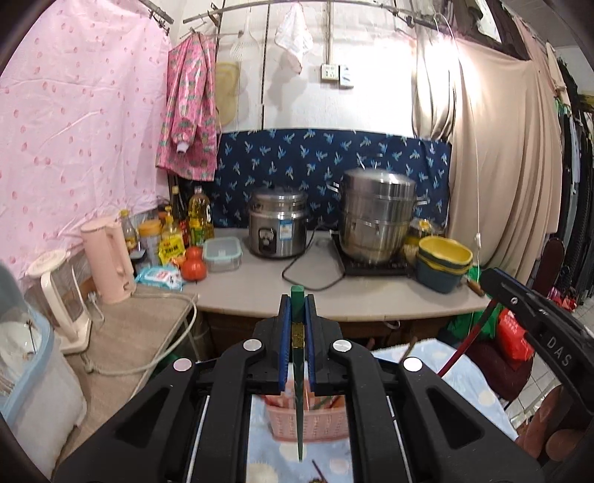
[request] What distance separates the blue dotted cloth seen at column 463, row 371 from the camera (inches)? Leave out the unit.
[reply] 14.6
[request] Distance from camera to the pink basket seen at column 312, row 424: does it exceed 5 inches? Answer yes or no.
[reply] Yes.
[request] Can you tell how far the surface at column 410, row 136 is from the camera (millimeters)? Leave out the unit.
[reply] 1042
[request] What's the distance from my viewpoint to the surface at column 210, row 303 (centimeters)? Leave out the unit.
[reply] 63.0
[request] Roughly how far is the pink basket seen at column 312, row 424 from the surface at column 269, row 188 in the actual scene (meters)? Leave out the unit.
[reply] 0.807
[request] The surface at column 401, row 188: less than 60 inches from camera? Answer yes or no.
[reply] Yes.
